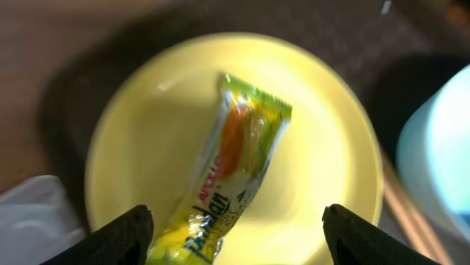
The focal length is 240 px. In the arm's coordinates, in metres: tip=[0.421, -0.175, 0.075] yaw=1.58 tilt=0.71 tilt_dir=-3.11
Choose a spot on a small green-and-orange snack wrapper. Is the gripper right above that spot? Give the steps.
Small green-and-orange snack wrapper: at (253, 118)
Going straight down, the gripper lands at: (236, 208)
Offset right in the image ≈ 0.012 m
Offset up in the image ≈ 0.060 m
Image right, in the arm's axes = (cos(yaw), sin(yaw)) = (cos(1.58), sin(1.58)) = (-0.009, 1.000)
Image up, in the arm's axes = (-sin(yaw), cos(yaw)) = (-1.000, -0.009)
Move = offset right × image right + offset up × image up = 0.012 × (-0.009, 1.000) + 0.060 × (-1.000, -0.009) = (-0.060, 0.011) m
Goal = tip + move = (0.421, -0.175) + (-0.060, 0.011) = (0.361, -0.164) m
Length of the move = √((-0.060)² + 0.011²) = 0.061 m
Lined up (within 0.02 m)? 0.061 ≥ 0.02, so no
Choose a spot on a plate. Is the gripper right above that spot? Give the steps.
Plate: at (157, 120)
Going straight down, the gripper lands at: (236, 208)
Offset right in the image ≈ -0.059 m
Offset up in the image ≈ 0.063 m
Image right, in the arm's axes = (cos(yaw), sin(yaw)) = (cos(1.58), sin(1.58)) = (-0.009, 1.000)
Image up, in the arm's axes = (-sin(yaw), cos(yaw)) = (-1.000, -0.009)
Move = offset right × image right + offset up × image up = -0.059 × (-0.009, 1.000) + 0.063 × (-1.000, -0.009) = (-0.062, -0.060) m
Goal = tip + move = (0.421, -0.175) + (-0.062, -0.060) = (0.359, -0.235) m
Length of the move = √((-0.062)² + (-0.060)²) = 0.086 m
Lined up (within 0.02 m)? 0.086 ≥ 0.02, so no
